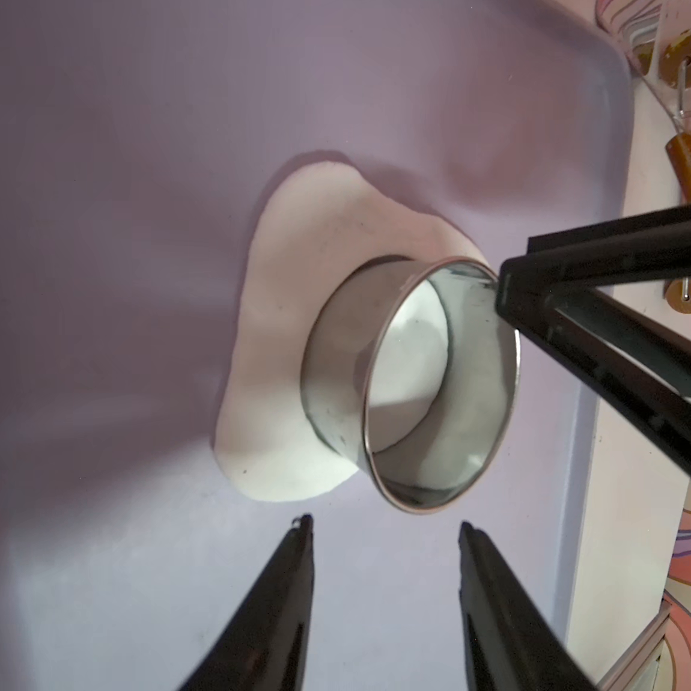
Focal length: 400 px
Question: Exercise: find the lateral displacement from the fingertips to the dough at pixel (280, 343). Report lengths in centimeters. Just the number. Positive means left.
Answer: +3.1

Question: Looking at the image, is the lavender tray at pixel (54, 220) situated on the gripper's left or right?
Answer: left

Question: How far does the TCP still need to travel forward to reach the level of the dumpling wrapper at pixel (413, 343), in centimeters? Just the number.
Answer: 7.1

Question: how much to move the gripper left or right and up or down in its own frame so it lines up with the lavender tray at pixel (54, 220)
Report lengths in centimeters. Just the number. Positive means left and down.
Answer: (+6.9, -6.8)

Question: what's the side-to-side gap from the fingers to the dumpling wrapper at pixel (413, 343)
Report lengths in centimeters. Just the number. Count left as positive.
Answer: -1.2

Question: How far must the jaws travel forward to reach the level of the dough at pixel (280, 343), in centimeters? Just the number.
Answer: 4.4

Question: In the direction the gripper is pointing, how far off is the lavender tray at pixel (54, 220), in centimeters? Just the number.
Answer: 2.3

